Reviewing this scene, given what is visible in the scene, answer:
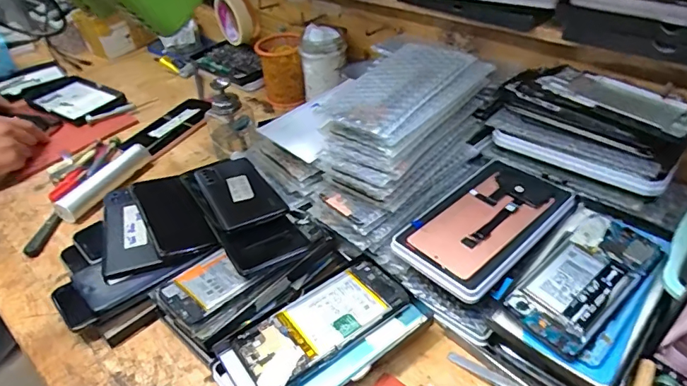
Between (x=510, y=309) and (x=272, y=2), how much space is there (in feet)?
2.021

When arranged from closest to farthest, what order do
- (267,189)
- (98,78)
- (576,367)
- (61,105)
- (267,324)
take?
(576,367) → (267,324) → (267,189) → (61,105) → (98,78)

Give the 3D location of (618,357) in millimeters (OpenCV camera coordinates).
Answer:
(222, 133, 374)

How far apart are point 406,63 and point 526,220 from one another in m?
0.200

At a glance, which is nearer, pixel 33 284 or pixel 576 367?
pixel 576 367

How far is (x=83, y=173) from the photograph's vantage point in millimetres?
654

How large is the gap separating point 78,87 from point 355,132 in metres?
0.676

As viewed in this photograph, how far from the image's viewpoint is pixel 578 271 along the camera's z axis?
0.417 meters

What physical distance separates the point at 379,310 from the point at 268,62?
486 mm

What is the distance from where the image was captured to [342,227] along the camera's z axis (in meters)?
0.484

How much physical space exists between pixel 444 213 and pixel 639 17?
9.40 inches

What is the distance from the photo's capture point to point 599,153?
1.470 feet

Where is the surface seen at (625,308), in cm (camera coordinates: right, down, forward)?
(24.0, 9.8, 39.4)

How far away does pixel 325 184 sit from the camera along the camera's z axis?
0.501 m

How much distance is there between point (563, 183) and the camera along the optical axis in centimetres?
49.4

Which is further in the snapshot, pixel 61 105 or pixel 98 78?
pixel 98 78

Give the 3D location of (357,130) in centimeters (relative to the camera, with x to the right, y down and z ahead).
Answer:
(1.2, -5.7, 41.9)

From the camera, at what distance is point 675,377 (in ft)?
1.226

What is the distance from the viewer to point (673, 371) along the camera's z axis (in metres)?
0.375

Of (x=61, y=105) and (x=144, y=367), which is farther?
(x=61, y=105)

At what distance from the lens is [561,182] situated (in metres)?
0.495

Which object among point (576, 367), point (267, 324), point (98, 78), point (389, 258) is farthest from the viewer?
point (98, 78)

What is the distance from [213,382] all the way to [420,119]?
1.000 ft
